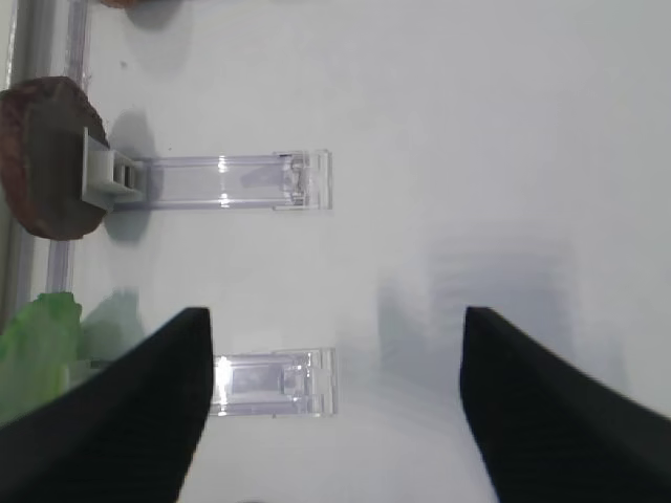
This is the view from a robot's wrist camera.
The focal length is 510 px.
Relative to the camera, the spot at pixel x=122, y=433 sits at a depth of 7.5 cm.
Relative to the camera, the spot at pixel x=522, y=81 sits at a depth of 33.0 cm.
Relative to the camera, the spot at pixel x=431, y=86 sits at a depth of 33.2 cm.
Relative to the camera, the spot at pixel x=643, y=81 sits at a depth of 32.7 cm.
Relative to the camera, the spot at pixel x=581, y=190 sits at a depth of 31.9 cm.
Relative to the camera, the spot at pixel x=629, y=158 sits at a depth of 32.0 cm.
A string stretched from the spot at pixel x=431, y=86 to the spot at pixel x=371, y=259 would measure 11.9 cm.
